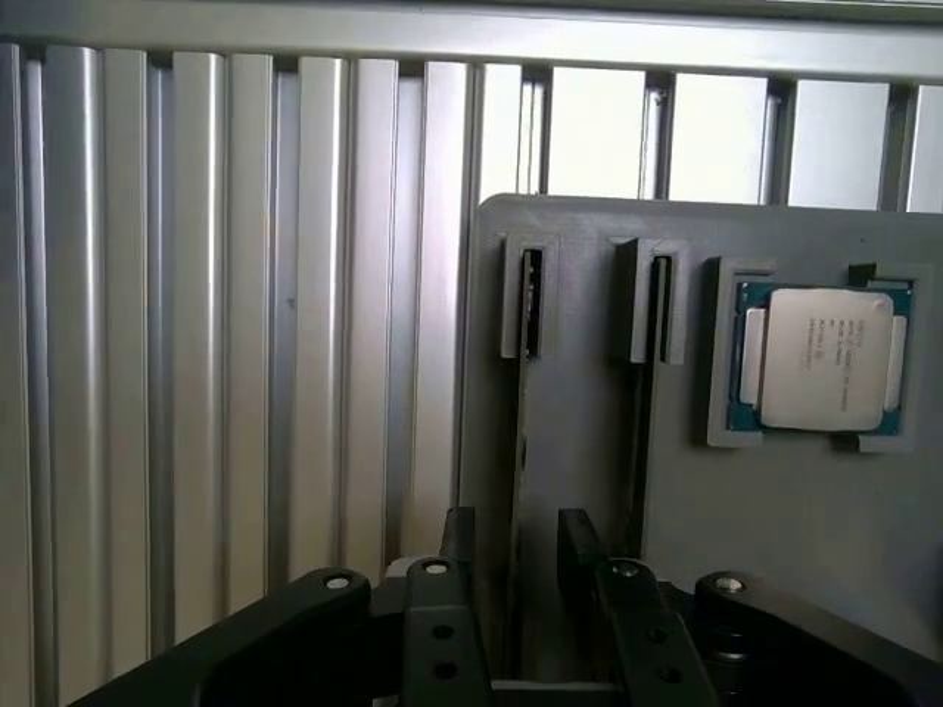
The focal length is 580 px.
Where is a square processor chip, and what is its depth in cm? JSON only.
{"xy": [819, 349], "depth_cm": 17.1}
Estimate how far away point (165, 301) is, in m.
0.192
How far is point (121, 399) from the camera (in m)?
0.193
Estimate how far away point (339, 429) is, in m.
0.196
